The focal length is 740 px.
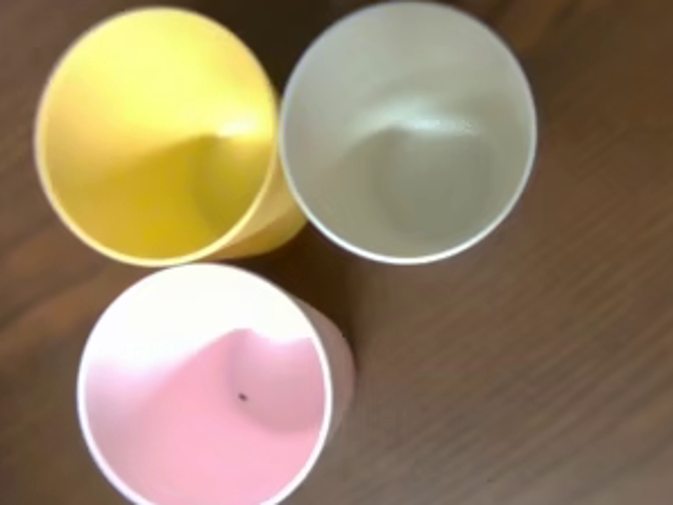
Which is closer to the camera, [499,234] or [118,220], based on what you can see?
[118,220]

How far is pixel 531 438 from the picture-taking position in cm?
28.1

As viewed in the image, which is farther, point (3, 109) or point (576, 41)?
point (3, 109)

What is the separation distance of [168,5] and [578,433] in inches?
9.74

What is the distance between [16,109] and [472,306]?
212mm

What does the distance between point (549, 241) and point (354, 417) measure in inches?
4.20

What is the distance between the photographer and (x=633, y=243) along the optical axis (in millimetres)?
279

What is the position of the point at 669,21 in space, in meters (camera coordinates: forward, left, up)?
(0.285, -0.135, 0.094)

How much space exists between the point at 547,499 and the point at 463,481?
0.034 meters

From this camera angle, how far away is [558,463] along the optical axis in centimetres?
27.8

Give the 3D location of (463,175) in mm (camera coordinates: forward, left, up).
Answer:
(293, -51, 31)

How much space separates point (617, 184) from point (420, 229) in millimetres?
81

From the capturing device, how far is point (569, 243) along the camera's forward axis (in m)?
0.285

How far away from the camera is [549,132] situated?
0.292m

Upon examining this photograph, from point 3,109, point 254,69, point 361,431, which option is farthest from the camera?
point 3,109

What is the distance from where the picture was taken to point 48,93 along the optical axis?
0.247 meters

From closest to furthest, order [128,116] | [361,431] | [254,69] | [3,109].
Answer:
1. [254,69]
2. [128,116]
3. [361,431]
4. [3,109]

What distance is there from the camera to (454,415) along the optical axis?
11.41 inches

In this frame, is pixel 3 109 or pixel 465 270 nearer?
pixel 465 270

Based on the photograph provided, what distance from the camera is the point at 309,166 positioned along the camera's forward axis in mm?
236

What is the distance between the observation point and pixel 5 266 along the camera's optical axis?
0.342m

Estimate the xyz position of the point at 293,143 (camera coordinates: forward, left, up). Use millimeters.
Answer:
(231, 12, 32)

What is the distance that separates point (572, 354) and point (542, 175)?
0.073 metres
